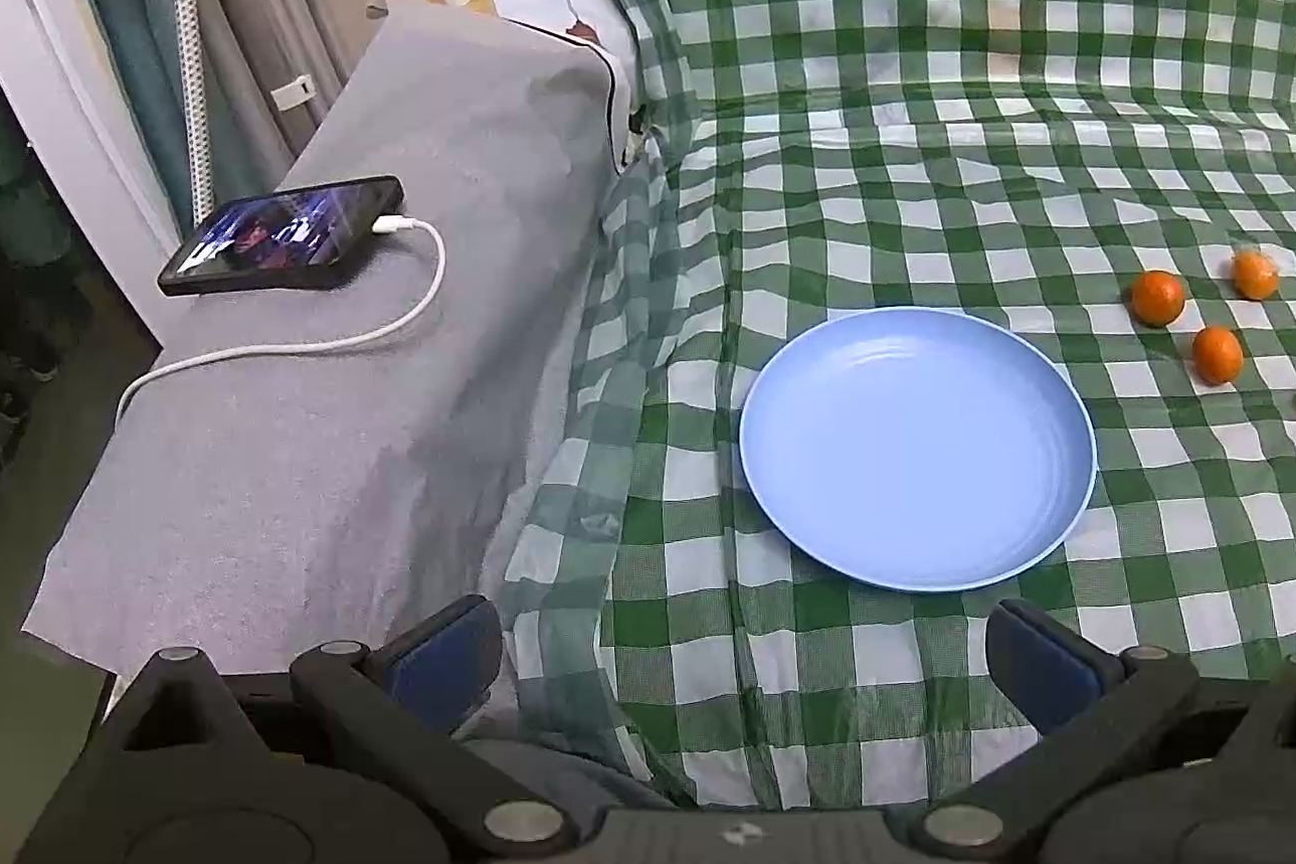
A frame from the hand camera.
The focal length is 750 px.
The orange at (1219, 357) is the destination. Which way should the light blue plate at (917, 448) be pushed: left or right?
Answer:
Right.
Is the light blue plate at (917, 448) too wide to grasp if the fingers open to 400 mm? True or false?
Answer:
False.
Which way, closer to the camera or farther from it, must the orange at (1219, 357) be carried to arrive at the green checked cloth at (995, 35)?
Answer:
Farther.
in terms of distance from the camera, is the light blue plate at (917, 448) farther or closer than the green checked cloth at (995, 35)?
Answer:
Closer.
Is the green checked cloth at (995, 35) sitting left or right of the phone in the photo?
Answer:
Right.
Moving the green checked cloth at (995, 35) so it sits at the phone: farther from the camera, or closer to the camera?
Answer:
Closer.
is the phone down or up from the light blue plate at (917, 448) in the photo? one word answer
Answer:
Up.
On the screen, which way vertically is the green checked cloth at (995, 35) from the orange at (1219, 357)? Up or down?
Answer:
Up.
